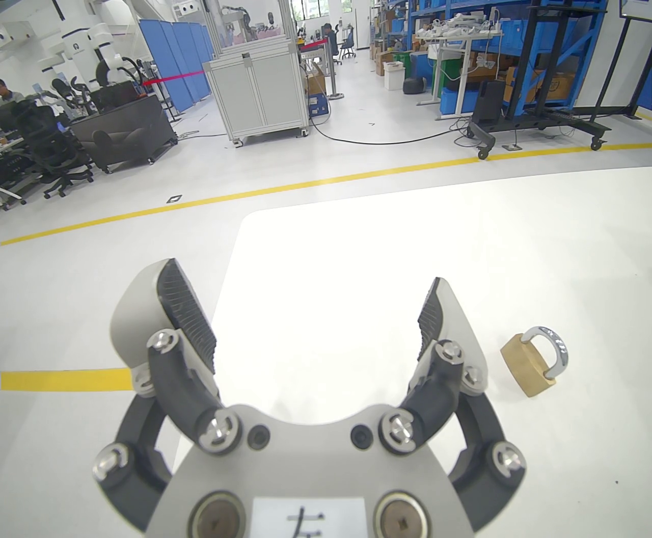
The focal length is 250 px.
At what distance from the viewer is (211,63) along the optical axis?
228.2 cm

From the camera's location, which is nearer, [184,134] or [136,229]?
[136,229]

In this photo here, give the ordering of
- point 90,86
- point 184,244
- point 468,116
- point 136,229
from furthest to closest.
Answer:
1. point 90,86
2. point 468,116
3. point 136,229
4. point 184,244

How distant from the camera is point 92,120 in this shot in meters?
2.699

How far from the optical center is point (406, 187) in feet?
5.531

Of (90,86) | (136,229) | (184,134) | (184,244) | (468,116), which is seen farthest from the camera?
(184,134)

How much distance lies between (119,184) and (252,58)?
207.4 centimetres

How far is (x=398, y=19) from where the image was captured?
442.0 cm

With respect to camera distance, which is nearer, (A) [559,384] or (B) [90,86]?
(A) [559,384]

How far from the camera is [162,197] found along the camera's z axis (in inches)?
89.39

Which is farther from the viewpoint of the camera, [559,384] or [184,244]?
[184,244]

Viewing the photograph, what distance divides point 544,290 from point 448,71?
3453mm

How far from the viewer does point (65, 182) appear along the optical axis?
2.950 metres

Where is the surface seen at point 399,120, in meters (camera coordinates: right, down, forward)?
(0.929, -1.653, 2.659)

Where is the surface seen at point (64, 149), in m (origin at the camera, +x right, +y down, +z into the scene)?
(-3.218, -1.528, 2.843)

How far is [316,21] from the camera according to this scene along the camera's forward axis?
235.02 inches

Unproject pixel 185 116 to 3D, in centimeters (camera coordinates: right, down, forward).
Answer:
(-278.5, -323.7, 498.3)

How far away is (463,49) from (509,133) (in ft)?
3.184

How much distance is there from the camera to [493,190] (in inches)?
15.79

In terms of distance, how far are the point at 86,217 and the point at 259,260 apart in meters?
2.960

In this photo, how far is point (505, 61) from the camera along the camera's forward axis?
210.8cm

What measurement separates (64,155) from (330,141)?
3.403 meters

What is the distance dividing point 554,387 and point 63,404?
5.311 ft
